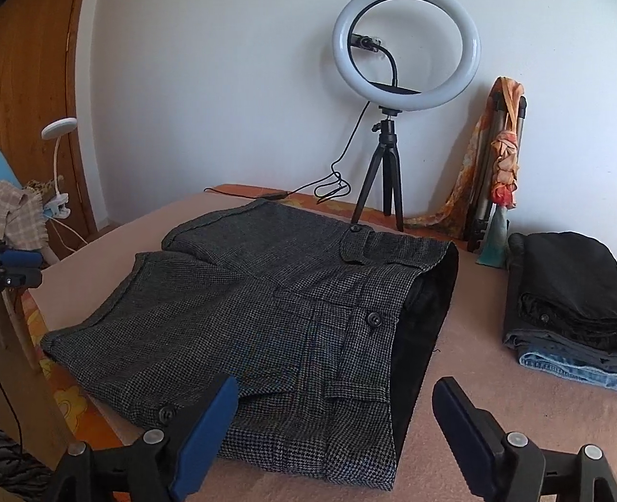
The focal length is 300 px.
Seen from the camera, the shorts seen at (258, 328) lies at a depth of twelve inches.
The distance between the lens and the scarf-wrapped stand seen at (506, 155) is fifteen inches.
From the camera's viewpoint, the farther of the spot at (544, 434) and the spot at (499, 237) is the spot at (499, 237).
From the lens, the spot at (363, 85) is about eighteen inches away.
